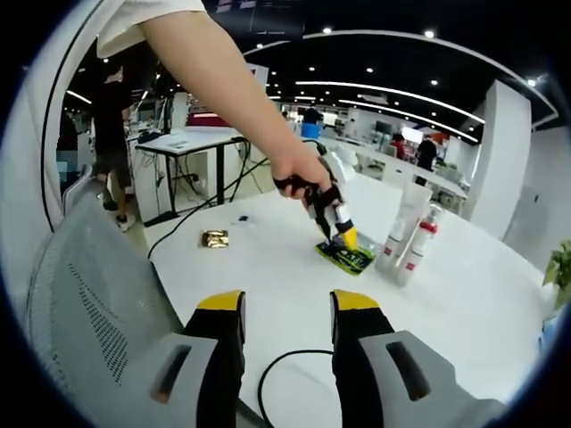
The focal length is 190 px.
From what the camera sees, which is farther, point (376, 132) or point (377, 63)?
point (376, 132)

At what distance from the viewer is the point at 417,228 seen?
0.953 ft

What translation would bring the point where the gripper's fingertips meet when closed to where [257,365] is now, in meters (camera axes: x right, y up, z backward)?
(-0.047, -0.129, -0.038)

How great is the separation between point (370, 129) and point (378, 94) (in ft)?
3.99

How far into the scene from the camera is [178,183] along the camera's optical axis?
89.43 inches

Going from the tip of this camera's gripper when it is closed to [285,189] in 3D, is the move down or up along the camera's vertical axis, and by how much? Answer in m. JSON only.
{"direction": "up", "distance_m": 0.092}

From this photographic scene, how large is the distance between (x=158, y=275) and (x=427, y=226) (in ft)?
1.59

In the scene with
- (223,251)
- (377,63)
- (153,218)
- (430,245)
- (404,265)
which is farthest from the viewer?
(377,63)

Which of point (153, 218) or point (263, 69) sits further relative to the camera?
point (263, 69)

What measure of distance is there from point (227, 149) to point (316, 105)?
14.215 ft

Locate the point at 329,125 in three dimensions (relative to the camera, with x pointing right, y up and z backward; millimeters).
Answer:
(1277, 2573, -5193)

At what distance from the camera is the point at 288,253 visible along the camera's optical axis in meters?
0.37

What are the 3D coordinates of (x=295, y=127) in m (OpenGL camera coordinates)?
(0.157, 1.548, -3.262)

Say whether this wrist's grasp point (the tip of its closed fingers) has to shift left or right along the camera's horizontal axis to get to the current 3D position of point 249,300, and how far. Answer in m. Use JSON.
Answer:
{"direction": "left", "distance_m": 0.068}

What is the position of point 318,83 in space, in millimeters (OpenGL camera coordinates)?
(900, 3725, -4572)

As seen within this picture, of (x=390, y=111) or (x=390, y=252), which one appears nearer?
(x=390, y=252)

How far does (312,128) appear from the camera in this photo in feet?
9.83

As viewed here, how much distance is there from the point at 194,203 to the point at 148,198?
580 millimetres

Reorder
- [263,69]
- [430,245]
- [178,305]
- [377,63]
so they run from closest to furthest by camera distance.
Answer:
[178,305]
[430,245]
[377,63]
[263,69]

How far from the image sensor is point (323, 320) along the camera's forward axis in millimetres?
238

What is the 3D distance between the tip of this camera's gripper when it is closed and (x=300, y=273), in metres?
0.20

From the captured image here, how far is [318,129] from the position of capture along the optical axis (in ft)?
10.02

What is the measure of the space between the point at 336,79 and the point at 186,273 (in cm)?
575.4

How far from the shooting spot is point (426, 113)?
13.536 ft

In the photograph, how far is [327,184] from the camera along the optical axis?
306mm

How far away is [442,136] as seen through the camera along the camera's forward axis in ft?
13.58

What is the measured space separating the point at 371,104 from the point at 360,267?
19.936ft
